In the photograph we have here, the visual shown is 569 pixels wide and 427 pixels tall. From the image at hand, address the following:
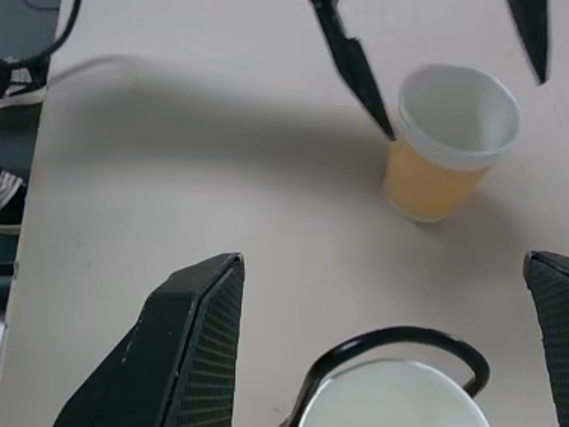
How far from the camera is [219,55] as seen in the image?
0.435 metres

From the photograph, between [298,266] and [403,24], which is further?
[403,24]

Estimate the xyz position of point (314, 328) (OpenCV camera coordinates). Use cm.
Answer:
(1.7, 6.5, 33.8)

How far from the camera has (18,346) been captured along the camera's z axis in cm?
31.4

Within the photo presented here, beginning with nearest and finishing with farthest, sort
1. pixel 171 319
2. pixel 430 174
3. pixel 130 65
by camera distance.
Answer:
pixel 171 319
pixel 430 174
pixel 130 65

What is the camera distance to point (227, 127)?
1.321 feet

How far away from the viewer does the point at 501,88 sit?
13.21 inches

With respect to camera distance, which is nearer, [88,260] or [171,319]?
[171,319]

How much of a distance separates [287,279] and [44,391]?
0.457 ft

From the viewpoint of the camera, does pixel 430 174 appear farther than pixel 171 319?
Yes

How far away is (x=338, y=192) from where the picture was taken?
0.386 meters

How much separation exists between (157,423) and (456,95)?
0.312 metres

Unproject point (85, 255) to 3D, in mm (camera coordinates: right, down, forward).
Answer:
(-112, 24, 345)

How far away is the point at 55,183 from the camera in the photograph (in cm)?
36.6

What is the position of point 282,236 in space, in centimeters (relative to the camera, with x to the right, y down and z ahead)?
(0.0, 1.4, 36.6)

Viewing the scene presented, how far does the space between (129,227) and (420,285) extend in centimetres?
17.7

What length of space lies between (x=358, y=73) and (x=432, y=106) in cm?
8.5

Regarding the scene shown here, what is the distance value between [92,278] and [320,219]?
5.43 inches

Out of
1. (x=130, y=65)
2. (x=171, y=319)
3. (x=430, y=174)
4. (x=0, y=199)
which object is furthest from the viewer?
(x=0, y=199)

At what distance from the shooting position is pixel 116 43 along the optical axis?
1.407 ft

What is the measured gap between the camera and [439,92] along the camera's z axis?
339 millimetres

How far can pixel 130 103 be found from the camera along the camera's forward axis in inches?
15.92

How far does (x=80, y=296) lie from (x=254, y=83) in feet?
0.617
